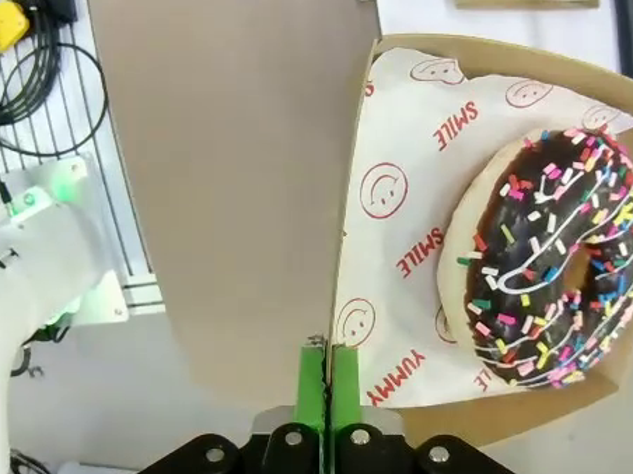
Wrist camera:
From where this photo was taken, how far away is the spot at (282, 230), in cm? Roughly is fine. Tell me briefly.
The distance between the lens and the spot at (282, 230) is 49 centimeters.
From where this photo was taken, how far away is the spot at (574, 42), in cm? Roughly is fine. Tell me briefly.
The distance between the lens and the spot at (574, 42) is 41 centimeters.
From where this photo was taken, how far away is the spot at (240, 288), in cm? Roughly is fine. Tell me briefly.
The distance between the lens and the spot at (240, 288) is 51 centimeters.
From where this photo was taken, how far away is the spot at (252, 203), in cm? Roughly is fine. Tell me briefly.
The distance between the lens and the spot at (252, 203) is 48 centimeters.
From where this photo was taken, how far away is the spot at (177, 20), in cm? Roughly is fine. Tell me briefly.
The distance between the lens and the spot at (177, 20) is 42 centimeters.
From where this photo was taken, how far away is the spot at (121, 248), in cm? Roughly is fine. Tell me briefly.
The distance between the lens and the spot at (121, 248) is 65 centimeters.
